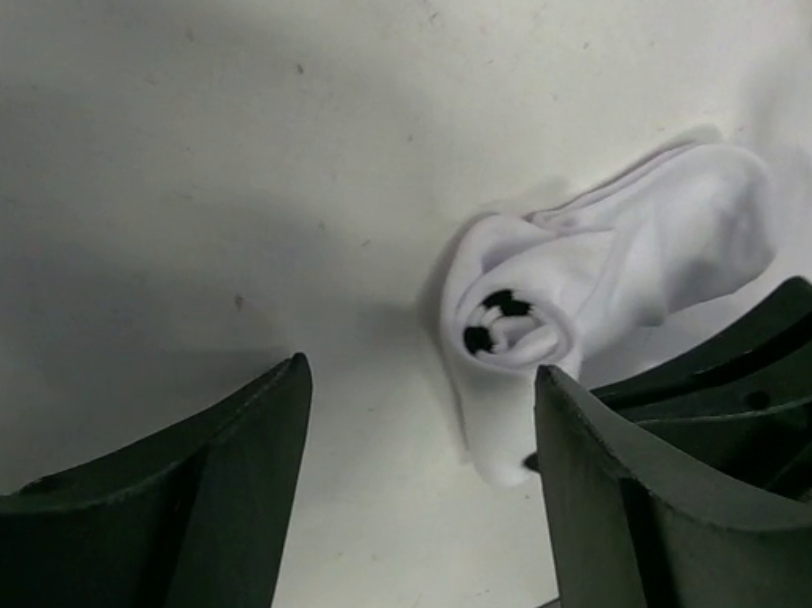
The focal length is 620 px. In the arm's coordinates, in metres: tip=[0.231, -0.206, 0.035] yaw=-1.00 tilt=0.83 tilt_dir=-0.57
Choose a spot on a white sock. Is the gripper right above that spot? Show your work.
White sock: pixel (545, 288)
Where the gripper would land: (356, 331)
Offset right in the image ≈ 0.070 m
Offset up in the image ≈ -0.012 m (measured in the arm's xy plane; from this camera angle, the point appears above the landing spot)
Image right, in the arm's axes = (cos(yaw), sin(yaw)) = (cos(-1.00), sin(-1.00)) = (0.540, -0.841)
Image up, in the arm's axes = (-sin(yaw), cos(yaw)) = (0.841, 0.540)
Move = offset right * image right + offset up * image up = 0.070 * (0.540, -0.841) + (-0.012) * (0.841, 0.540) = (0.028, -0.065) m
Target = tip + move = (0.231, -0.206) + (0.028, -0.065) = (0.259, -0.271) m
Length of the move = sqrt(0.028^2 + (-0.065)^2) = 0.071 m
Lined up (within 0.02 m)? 0.071 >= 0.02, so no
